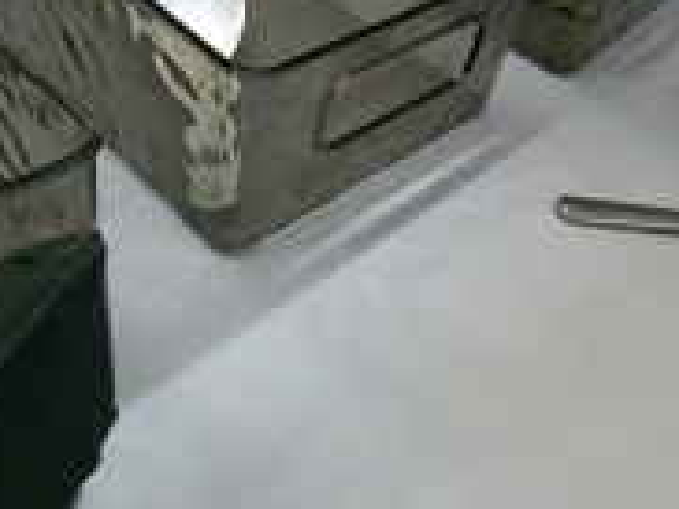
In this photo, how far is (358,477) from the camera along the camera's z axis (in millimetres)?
228

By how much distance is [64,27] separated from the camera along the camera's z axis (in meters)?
0.280

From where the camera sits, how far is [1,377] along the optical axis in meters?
0.071

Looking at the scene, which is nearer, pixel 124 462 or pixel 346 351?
pixel 124 462

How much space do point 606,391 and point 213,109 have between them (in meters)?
0.153

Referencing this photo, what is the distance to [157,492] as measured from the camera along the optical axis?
216mm

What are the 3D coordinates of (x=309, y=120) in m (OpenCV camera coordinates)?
(-0.009, -0.042, 0.251)

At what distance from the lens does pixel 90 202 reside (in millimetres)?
199

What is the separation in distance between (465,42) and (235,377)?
0.541 feet

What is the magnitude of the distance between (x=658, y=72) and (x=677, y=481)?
0.763 feet

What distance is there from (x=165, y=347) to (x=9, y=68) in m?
0.091

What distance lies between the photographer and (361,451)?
23.4cm

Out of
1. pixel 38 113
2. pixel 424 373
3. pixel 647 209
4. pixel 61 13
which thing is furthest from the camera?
pixel 647 209

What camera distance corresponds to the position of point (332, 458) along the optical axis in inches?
9.09

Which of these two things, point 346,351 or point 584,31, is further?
point 584,31

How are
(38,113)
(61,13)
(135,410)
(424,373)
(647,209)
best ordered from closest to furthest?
(38,113), (135,410), (424,373), (61,13), (647,209)

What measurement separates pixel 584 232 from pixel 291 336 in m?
0.128

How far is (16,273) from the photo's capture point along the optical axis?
87mm

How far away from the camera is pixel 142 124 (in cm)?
27.1

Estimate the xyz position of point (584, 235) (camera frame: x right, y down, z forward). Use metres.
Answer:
(0.095, -0.007, 0.310)

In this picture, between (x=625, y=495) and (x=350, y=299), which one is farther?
(x=350, y=299)

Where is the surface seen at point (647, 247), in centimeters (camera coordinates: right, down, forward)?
(12.0, -0.3, 31.2)

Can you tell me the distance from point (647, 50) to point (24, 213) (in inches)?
13.48
